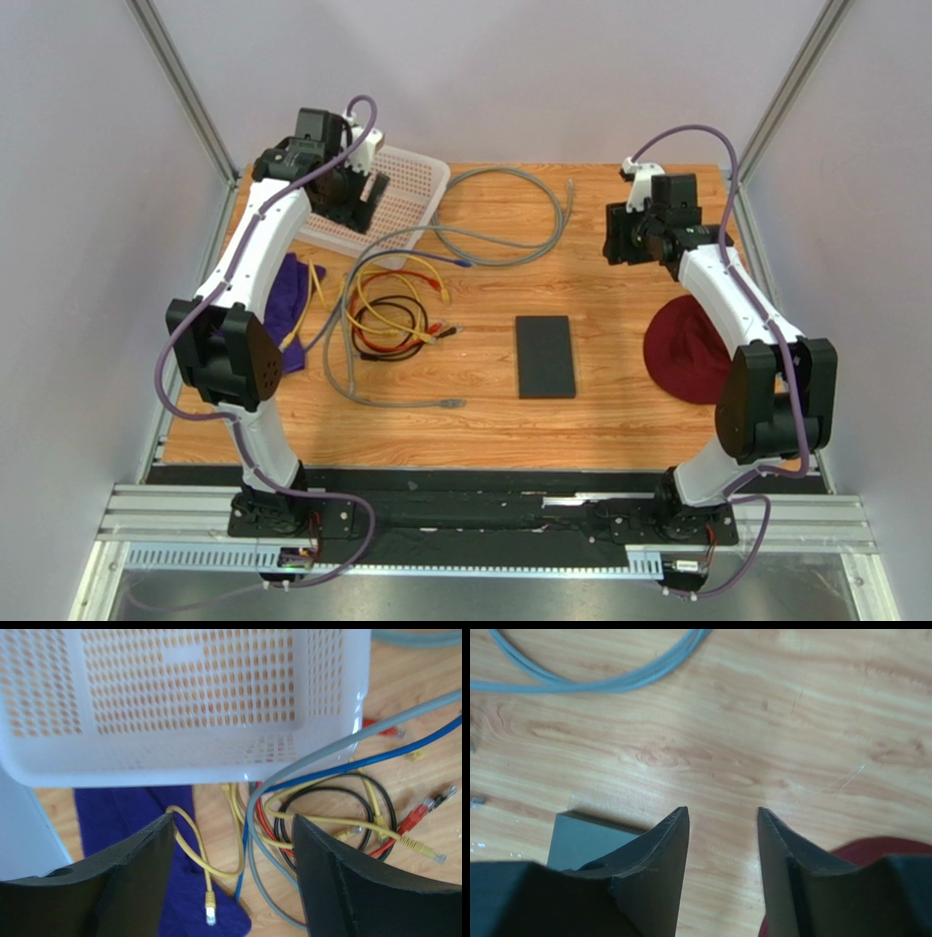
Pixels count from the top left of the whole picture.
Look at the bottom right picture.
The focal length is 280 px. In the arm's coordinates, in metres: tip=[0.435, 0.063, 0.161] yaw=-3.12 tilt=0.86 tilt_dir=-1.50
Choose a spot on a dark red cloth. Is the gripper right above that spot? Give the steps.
Dark red cloth: pixel (889, 847)
Spot straight below the gripper: (731, 794)
Offset right in the image ≈ 0.164 m
Offset up in the image ≈ -0.055 m
Image right, in the arm's axes = (cos(yaw), sin(yaw)) = (cos(-3.12), sin(-3.12)) = (-1.000, -0.022)
Image up, in the arm's axes = (-sin(yaw), cos(yaw)) = (0.022, -1.000)
Move = offset right * image right + offset up * image up = 0.164 * (-1.000, -0.022) + (-0.055) * (0.022, -1.000) = (-0.165, 0.051) m
Goal = tip + move = (0.435, 0.063) + (-0.165, 0.051) = (0.270, 0.114) m
Distance to move = sqrt((-0.165)^2 + 0.051^2) = 0.173 m
Lined up (within 0.02 m)? 0.173 >= 0.02, so no
